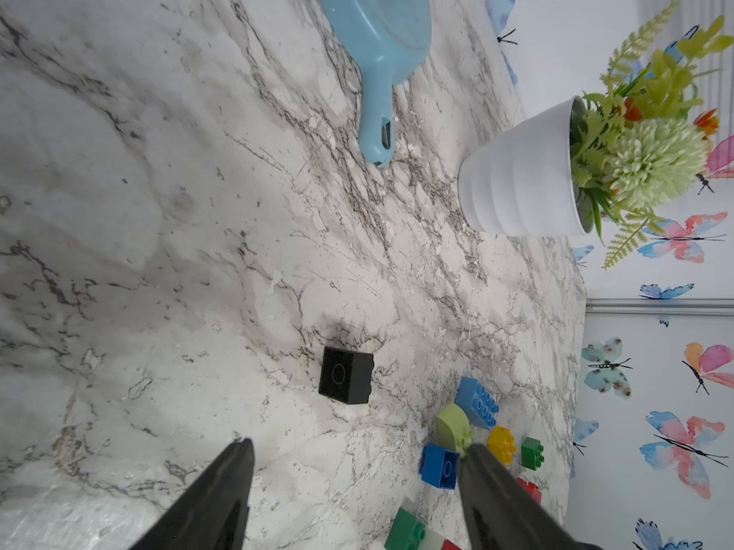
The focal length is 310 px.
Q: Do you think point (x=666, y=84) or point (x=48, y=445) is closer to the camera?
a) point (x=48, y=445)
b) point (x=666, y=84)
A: a
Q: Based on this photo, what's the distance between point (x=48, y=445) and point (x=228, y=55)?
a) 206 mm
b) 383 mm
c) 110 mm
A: a
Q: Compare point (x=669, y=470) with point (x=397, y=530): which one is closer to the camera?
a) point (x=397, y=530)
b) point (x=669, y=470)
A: a
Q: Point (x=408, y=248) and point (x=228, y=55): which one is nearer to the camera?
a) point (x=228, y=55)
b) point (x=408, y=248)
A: a
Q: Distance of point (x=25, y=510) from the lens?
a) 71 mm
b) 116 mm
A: b
